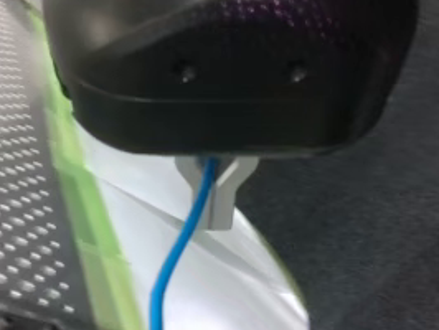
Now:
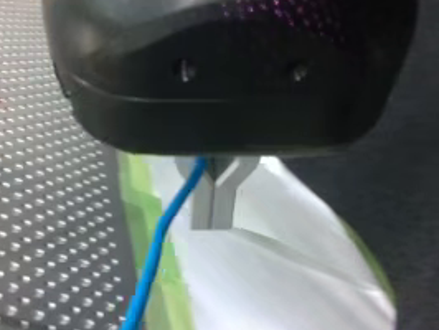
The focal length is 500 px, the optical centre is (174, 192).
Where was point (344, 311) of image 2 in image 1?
[266, 308]
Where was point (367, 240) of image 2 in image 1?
[278, 248]
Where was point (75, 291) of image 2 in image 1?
[10, 249]
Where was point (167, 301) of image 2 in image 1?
[109, 274]
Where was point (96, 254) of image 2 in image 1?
[31, 216]
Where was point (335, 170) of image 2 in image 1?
[250, 179]
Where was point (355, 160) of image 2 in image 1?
[270, 170]
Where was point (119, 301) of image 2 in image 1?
[60, 266]
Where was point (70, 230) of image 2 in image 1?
[0, 185]
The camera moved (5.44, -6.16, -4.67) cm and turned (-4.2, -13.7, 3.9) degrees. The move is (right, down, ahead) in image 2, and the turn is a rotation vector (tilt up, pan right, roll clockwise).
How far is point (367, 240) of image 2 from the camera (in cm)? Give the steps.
Match in image 1: (278, 248)
Lens distortion: small
With the camera's turn undone = (278, 248) rotated by (4.2, 13.7, -3.9) degrees = (414, 202)
Shift in x = 414 − 367 = 47 px
Pixels from centre = 414 − 174 = 240 px
Depth = (focal length × move right − pixels from centre × move ahead) ÷ shift = (500 × 5.44 − 240 × (-4.67)) ÷ 47 = (2720 − (-1120.8)) ÷ 47 = 3840.8 ÷ 47 = 81.7 cm
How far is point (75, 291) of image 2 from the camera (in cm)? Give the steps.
Match in image 1: (10, 249)
Lens distortion: small
With the camera's turn undone = (10, 249) rotated by (4.2, 13.7, -3.9) degrees = (138, 217)
Shift in y = 217 − 291 = -74 px
Pixels from centre = 217 − 192 = 25 px
Depth = (focal length × move down − pixels from centre × move ahead) ÷ shift = (500 × (-6.16) − 25 × (-4.67)) ÷ (-74) = (-3080 − (-116.75)) ÷ (-74) = -2963.25 ÷ (-74) = 40.0 cm
